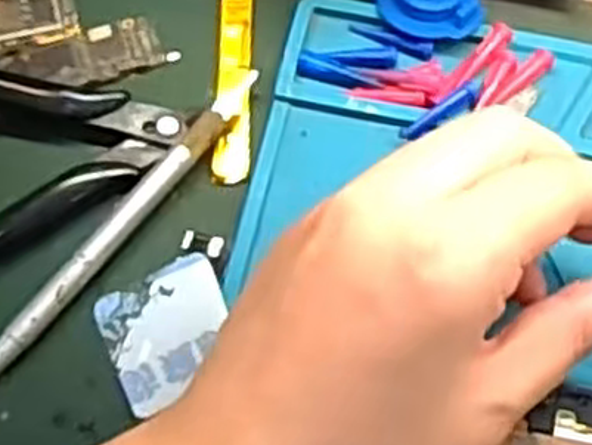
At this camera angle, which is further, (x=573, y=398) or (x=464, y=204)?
(x=573, y=398)

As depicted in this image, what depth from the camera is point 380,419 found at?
8.92 inches

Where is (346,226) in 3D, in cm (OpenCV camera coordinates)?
(1.2, 0.1, 24.5)

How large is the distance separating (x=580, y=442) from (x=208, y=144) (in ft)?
0.472

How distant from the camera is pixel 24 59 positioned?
0.349m

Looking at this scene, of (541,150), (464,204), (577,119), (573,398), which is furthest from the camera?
(577,119)

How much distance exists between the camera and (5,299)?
326 millimetres

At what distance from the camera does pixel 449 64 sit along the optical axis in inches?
13.12

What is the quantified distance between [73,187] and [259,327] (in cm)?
10.4

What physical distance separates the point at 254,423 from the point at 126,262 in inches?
4.06

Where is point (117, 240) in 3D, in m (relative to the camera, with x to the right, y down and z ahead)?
(-0.054, 0.005, 0.323)

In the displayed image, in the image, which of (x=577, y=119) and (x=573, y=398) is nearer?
(x=573, y=398)

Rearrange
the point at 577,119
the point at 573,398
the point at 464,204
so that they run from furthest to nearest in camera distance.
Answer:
the point at 577,119, the point at 573,398, the point at 464,204

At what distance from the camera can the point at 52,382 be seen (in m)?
0.316

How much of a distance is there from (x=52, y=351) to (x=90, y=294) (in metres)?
0.019

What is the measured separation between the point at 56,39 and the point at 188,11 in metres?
0.044

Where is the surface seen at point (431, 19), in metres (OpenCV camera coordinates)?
(0.045, -0.067, 0.340)

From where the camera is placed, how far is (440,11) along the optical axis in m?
0.340

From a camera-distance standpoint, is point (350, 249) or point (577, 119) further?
point (577, 119)

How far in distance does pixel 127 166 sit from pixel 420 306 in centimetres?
13.9

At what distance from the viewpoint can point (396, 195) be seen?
245mm

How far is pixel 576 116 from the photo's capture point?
0.329 m

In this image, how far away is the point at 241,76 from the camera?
0.344m
